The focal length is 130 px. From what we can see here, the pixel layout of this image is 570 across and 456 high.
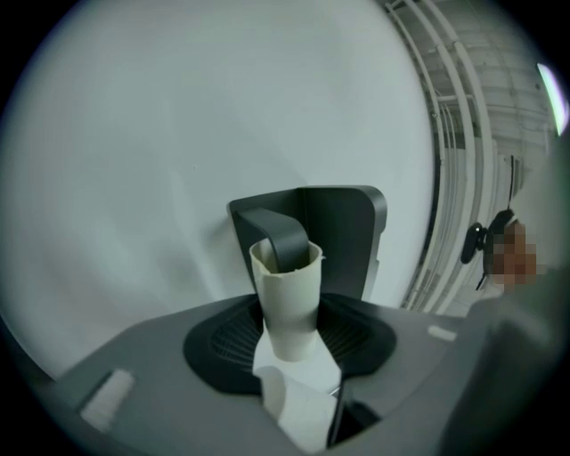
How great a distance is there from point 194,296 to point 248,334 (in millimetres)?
95

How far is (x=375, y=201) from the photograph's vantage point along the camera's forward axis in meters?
0.08

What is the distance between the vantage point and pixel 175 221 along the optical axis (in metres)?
0.10

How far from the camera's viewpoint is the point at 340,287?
129 mm

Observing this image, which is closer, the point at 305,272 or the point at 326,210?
the point at 305,272

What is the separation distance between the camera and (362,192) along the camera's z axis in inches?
3.24

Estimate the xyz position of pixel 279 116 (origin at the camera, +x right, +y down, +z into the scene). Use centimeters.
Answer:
(-0.8, -11.9, 12.0)

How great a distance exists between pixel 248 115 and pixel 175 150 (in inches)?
3.02

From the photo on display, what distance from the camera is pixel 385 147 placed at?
209 mm

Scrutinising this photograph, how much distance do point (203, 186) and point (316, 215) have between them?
112mm

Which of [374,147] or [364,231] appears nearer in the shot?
[364,231]

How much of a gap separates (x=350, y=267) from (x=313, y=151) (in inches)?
5.26

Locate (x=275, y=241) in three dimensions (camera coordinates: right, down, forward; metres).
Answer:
(-0.005, 0.007, 0.065)

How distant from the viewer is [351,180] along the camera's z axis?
18.3 cm

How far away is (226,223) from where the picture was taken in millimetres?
124

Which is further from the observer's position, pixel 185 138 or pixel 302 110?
pixel 302 110

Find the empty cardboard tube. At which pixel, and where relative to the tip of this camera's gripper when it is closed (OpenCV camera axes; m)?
(287, 303), offset (-0.008, -0.013, -0.045)

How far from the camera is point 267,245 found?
8.2 centimetres
